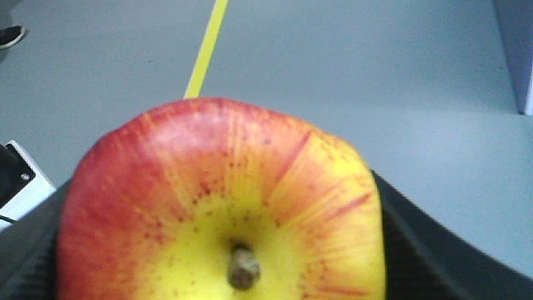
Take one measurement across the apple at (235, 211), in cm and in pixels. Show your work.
Real span ≈ 6.2 cm
Edges: (63, 211), (380, 211)
Span in the image = 380 - 63 = 317 px
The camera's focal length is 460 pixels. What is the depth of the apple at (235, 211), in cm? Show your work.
Distance from the camera = focal length · real span / span in the image = 460 · 6.2 / 317 = 9.0 cm
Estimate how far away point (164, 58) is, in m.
1.883
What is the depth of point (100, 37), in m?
2.138
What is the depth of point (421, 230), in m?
0.087
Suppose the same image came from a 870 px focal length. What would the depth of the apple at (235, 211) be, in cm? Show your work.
Distance from the camera = focal length · real span / span in the image = 870 · 6.2 / 317 = 17.0 cm
